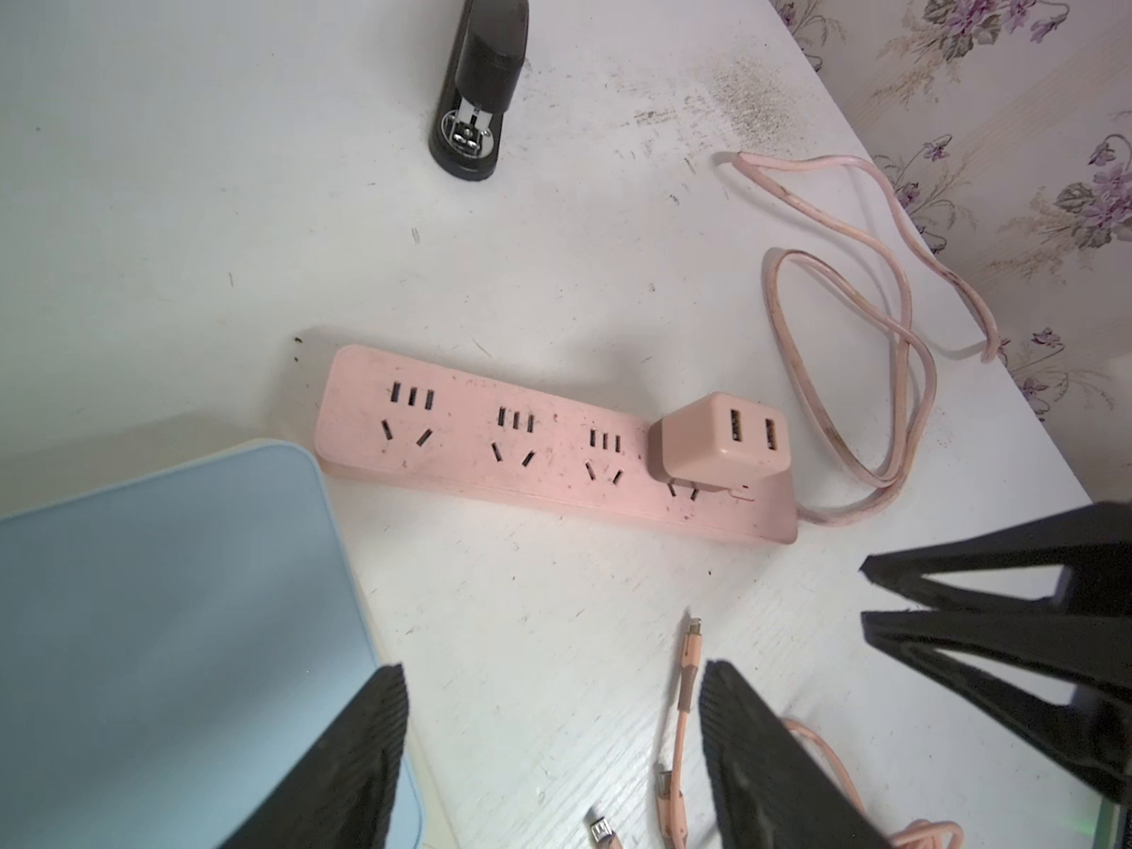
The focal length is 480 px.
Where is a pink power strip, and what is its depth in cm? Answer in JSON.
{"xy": [417, 426], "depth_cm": 18.0}
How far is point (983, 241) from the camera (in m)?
0.501
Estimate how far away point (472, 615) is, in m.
0.194
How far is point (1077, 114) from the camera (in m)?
0.422
